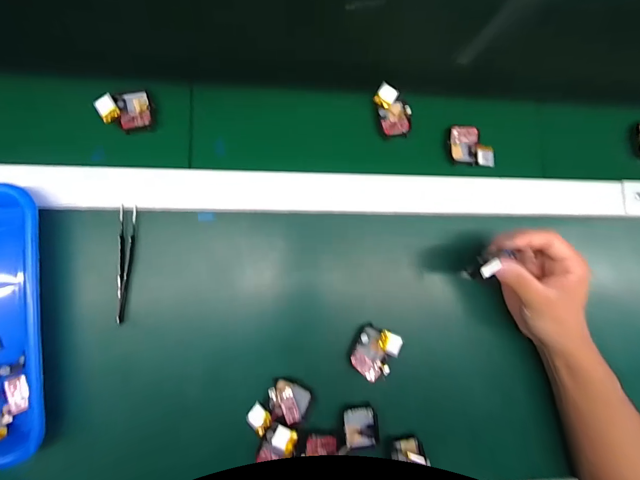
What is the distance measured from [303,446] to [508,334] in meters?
0.249

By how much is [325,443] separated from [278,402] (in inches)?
2.55

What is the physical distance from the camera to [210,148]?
560 millimetres

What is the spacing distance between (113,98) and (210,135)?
24.1 cm

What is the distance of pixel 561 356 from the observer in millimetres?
305

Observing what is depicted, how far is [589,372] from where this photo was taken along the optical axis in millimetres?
297

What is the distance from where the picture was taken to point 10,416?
28.5cm

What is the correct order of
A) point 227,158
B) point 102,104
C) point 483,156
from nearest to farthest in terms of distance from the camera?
point 102,104 → point 483,156 → point 227,158

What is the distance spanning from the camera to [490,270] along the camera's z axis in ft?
0.891

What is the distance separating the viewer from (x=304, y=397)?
32.0cm

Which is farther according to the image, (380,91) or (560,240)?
(380,91)

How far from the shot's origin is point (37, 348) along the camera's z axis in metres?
0.281

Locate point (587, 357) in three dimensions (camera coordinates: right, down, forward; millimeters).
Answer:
(255, 112, 296)

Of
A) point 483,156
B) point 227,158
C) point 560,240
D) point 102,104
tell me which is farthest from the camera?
point 227,158

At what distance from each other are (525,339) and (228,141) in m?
0.545

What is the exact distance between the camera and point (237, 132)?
58.4 centimetres

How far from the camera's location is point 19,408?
0.948 feet

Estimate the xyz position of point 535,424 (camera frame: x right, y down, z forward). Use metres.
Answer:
(0.234, 0.201, 0.339)

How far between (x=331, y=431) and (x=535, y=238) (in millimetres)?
275

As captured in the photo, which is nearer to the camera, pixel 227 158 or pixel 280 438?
pixel 280 438

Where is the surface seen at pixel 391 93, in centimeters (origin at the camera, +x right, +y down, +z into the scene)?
(7.9, -16.2, 34.4)

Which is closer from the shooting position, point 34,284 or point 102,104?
point 34,284

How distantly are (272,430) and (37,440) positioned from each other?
20.5cm
